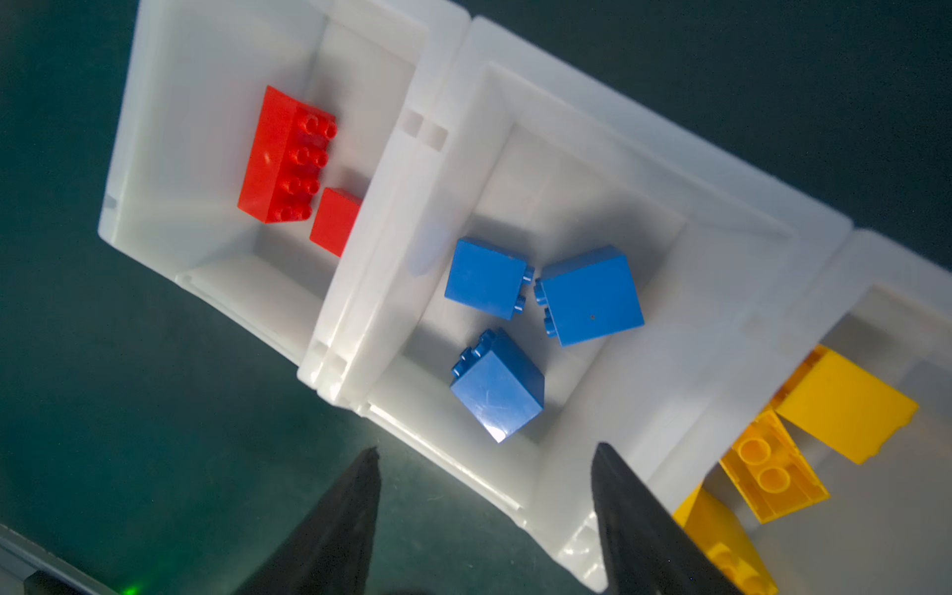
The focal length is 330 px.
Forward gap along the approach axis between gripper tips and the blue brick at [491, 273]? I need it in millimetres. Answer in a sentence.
Measured along the approach axis, the fingertips are short of the blue brick at [491, 273] by 97 mm.

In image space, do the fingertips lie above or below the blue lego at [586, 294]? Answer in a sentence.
The fingertips appear below the blue lego at [586, 294] in the 2D image.

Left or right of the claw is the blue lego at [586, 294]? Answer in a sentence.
With respect to the fingers, the blue lego at [586, 294] is located on the right.

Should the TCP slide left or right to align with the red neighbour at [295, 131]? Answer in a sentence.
Compared with the jaws, the red neighbour at [295, 131] is off to the left.

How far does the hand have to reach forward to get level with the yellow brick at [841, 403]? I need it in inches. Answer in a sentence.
Only counting the approach direction, the yellow brick at [841, 403] is forward of the fingertip plane by 1.7 in.

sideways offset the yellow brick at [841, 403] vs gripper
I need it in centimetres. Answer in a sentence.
The TCP must translate sideways to align with the yellow brick at [841, 403], by 15.2 cm right.

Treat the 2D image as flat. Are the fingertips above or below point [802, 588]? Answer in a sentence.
In the 2D image, the fingertips are above point [802, 588].

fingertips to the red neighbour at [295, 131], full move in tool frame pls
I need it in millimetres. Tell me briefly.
Move 96 mm left, 78 mm up and 128 mm forward.

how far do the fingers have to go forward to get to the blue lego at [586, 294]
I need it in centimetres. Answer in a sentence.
Counting only the direction the gripper points, the blue lego at [586, 294] is ahead of the jaw tips by 7.3 cm.

